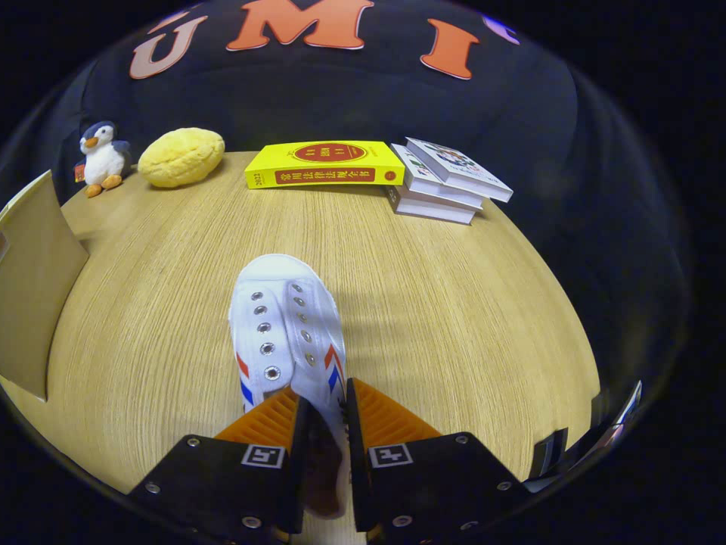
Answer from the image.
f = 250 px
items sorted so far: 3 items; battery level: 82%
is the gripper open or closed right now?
mostly closed
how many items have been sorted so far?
3 items have been sorted so far.
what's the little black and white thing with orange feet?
a penguin plush toy
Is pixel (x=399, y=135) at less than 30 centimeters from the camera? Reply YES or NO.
NO
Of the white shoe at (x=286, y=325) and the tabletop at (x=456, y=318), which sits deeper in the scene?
the tabletop
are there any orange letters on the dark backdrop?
yes, there are orange letters on it.
